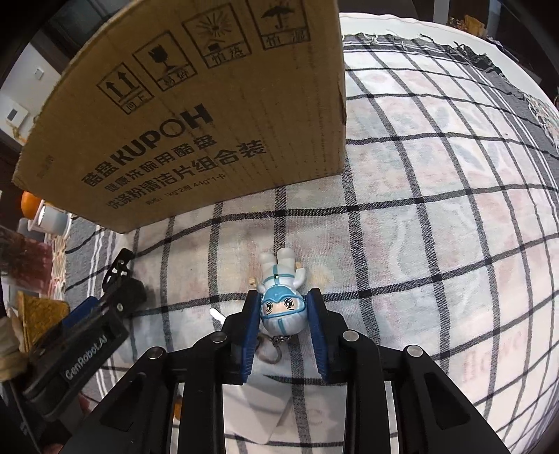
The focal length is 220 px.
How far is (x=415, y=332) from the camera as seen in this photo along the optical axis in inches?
4.38

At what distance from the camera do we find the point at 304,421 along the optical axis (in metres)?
0.110

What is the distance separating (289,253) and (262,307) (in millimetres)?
40

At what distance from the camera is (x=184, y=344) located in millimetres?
145

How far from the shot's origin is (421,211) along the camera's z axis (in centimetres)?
13.1

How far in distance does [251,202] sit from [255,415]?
0.158 m

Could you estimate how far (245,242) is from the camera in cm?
15.5

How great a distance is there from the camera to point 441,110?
0.148 meters

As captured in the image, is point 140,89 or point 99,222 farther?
point 99,222

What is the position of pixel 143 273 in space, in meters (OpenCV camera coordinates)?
(-0.132, 0.031, 0.172)

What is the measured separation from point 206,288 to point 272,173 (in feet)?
0.317

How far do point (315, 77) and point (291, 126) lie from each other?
32mm

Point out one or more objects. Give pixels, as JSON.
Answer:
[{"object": "white card", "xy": [259, 409]}]

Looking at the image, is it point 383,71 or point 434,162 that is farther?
point 383,71

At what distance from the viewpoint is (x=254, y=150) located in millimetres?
112

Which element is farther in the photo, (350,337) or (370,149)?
(370,149)

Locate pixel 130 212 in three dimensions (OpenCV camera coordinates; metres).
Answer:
(-0.130, -0.024, 0.150)

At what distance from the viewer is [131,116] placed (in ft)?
0.218
